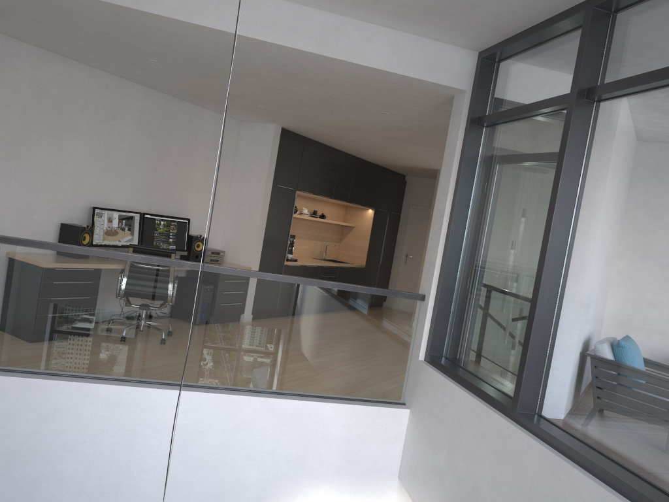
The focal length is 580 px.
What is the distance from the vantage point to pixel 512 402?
3333mm

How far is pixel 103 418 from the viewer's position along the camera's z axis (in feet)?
13.0

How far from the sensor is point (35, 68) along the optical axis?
17.9 feet

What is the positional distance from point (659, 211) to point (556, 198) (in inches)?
24.2

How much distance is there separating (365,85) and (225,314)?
2.19 m

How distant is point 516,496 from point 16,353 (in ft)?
10.7

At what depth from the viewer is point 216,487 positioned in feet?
13.8

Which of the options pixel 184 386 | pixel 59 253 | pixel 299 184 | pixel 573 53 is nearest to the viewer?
pixel 573 53

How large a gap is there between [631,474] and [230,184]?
21.1ft

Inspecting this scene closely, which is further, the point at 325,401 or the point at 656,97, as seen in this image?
the point at 325,401

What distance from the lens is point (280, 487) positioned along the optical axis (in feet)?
14.2

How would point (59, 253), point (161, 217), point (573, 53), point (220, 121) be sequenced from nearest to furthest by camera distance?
point (573, 53) < point (59, 253) < point (161, 217) < point (220, 121)

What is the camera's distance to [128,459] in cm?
403

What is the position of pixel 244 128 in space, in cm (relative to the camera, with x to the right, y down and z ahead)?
(-125, -169, 799)

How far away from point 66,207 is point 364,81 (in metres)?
3.40

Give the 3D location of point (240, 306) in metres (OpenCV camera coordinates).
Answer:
(-0.68, 0.41, 4.23)

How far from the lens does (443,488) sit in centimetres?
386

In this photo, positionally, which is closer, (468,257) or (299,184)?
(468,257)

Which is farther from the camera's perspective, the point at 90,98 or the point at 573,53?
the point at 90,98

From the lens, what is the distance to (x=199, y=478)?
4168 millimetres

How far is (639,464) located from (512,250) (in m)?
1.56

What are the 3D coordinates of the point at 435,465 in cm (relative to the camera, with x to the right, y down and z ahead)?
(70, 148, 401)

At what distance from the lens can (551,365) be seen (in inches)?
128
